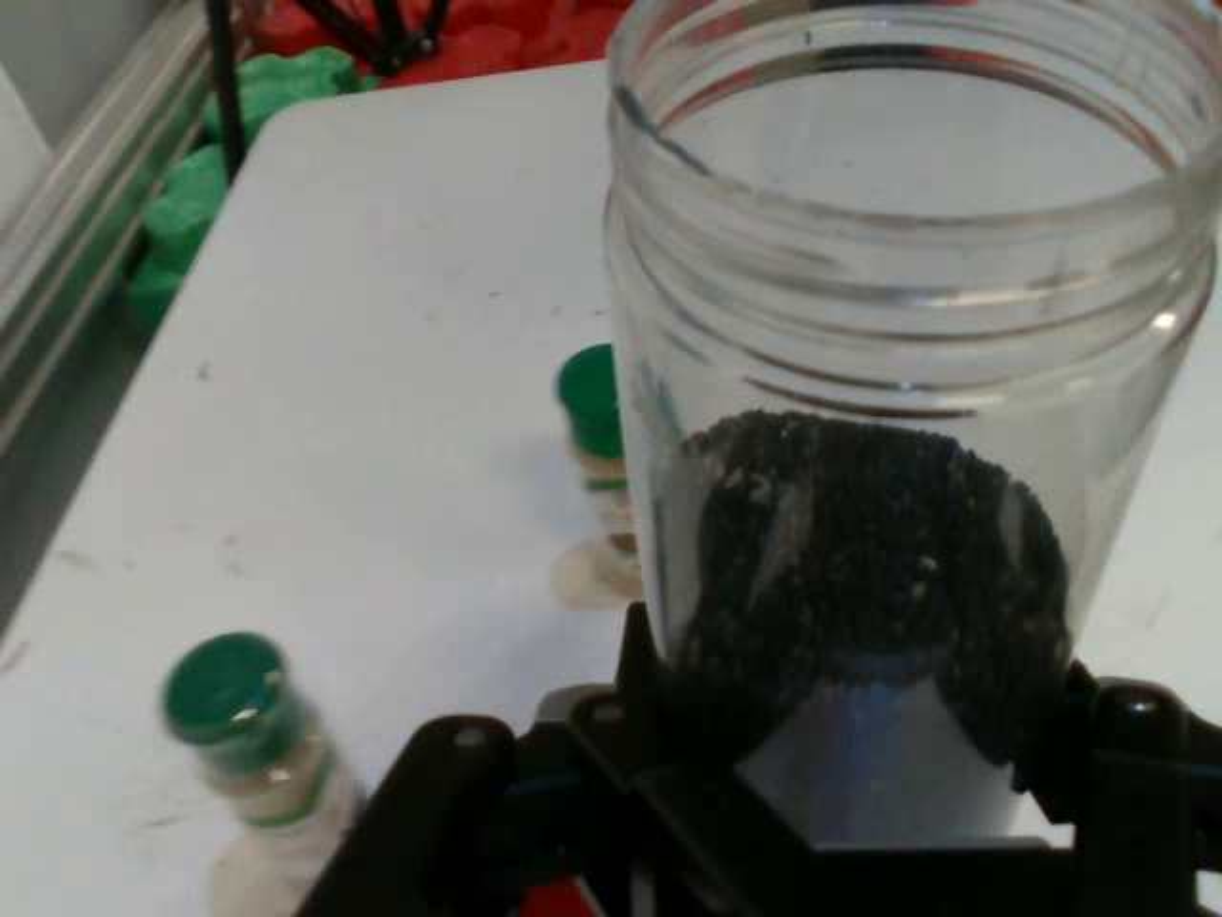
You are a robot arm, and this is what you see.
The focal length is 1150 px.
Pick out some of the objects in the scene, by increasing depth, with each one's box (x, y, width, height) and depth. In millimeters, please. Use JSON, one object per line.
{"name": "green plastic object", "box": [162, 632, 147, 142], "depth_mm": 322}
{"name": "green plastic object", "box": [558, 344, 66, 114], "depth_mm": 392}
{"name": "green plastic object", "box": [126, 258, 57, 78], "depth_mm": 850}
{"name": "red plastic object", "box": [382, 25, 141, 63], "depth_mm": 953}
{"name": "green plastic object", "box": [202, 48, 163, 95], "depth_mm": 969}

